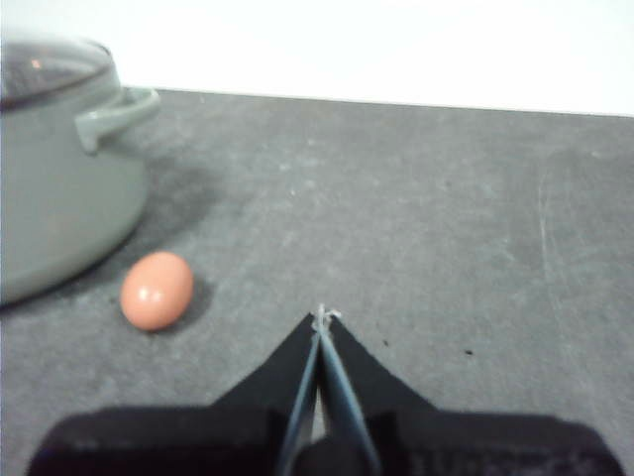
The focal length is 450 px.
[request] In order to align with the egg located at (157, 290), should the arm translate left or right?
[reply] Left.
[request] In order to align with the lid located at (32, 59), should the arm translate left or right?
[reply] Left.
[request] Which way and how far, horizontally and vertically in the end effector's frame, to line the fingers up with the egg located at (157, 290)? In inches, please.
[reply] Left 4.1 inches / down 2.4 inches.
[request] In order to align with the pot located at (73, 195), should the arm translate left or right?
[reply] Left.
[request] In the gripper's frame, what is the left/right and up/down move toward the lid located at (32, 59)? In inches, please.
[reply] Left 9.8 inches / up 3.0 inches.
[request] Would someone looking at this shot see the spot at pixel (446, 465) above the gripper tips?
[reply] No.
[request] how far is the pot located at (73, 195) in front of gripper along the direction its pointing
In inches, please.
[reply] 6.7 inches.
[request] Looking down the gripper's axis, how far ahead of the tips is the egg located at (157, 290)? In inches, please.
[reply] 5.3 inches.
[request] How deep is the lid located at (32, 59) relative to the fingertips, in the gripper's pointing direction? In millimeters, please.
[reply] 295 millimeters.
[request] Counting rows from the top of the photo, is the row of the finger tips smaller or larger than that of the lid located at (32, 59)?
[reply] Larger.
